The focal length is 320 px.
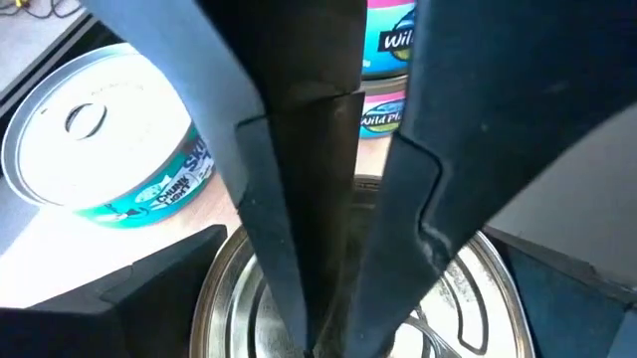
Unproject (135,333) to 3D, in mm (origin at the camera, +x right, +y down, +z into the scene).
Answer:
(-36, 29, 61)

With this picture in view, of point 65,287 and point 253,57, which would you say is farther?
point 65,287

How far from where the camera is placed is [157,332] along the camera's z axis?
0.07 m

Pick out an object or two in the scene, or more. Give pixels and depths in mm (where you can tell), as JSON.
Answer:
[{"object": "teal can", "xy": [100, 139], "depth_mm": 137}, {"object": "gold-rimmed can", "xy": [478, 288]}]

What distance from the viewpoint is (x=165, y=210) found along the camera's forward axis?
0.14 m

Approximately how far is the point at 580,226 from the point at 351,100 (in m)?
0.17

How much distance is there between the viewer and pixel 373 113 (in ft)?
0.46

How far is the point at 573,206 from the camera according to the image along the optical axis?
17.2 cm

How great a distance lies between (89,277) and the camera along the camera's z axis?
0.14 metres

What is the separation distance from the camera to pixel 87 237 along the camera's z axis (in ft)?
0.50

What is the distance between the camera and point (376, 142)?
0.16m

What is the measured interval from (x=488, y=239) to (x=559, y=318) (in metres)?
0.03

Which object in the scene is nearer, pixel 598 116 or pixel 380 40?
pixel 598 116

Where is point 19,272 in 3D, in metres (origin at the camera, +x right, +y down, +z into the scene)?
(-0.141, 0.043, 0.150)

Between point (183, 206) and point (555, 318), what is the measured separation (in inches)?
5.65

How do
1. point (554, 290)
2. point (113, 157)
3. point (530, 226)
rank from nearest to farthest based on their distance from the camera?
point (554, 290) → point (113, 157) → point (530, 226)

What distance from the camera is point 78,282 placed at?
0.472 ft

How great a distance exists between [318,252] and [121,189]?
100 millimetres
